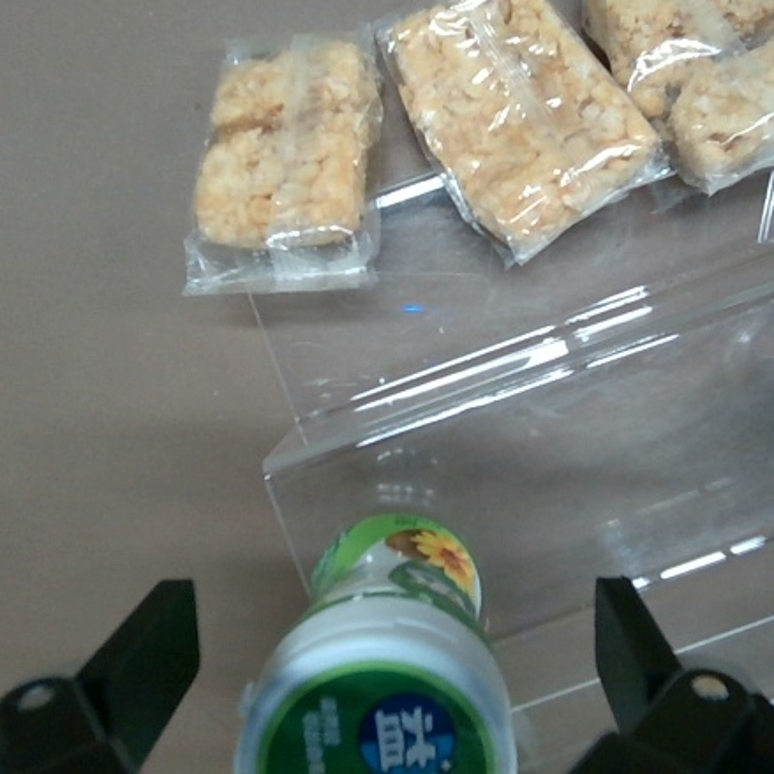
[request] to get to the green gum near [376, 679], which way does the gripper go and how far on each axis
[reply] The green gum near [376, 679] is 0.3 cm left, 0.3 cm down and 3.1 cm back.
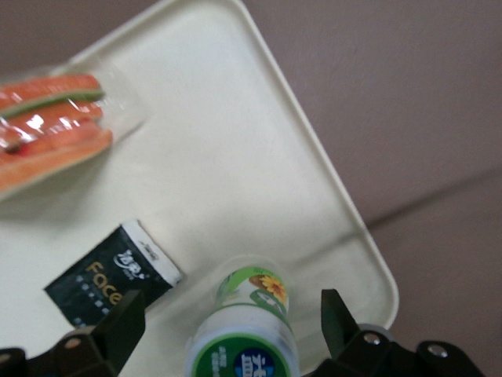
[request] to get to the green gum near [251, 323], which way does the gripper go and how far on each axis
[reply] The green gum near [251, 323] is 0.8 cm right, 0.5 cm down and 1.9 cm back.
